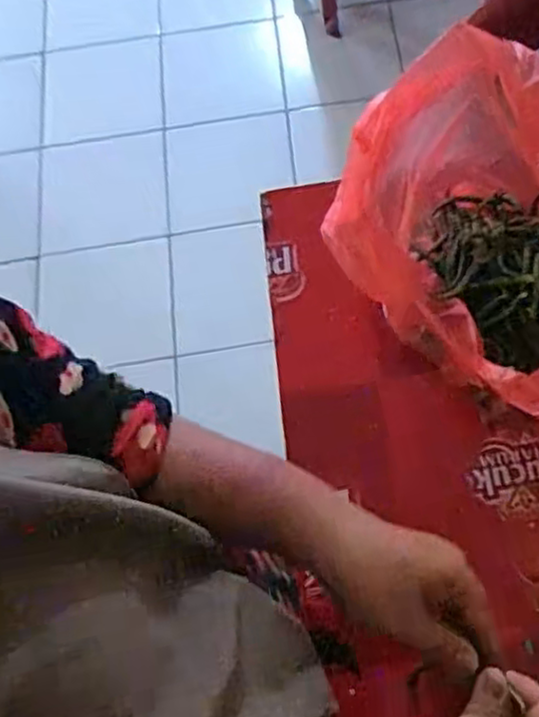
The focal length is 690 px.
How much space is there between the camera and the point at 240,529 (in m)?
0.398

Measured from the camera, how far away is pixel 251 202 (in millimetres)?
1757

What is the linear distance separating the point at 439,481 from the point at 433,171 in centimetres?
29.5

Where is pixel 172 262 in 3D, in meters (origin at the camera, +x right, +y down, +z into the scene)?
(-0.210, -0.228, 1.683)

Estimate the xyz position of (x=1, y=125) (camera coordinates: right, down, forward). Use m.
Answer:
(-0.711, -0.646, 2.062)

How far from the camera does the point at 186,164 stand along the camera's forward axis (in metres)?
1.807

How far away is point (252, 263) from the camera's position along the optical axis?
1650 mm

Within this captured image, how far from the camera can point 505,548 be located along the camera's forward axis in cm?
56.1

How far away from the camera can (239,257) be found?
165.3cm

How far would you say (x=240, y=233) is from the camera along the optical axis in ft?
5.482

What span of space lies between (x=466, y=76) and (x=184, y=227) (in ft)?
4.024

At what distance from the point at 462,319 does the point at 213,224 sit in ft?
4.020

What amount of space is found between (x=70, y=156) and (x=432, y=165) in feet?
4.332

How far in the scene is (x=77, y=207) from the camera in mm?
1782

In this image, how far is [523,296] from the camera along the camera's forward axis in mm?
539

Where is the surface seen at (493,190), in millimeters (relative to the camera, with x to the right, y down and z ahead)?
(229, -171, 663)

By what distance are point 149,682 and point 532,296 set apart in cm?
40.8
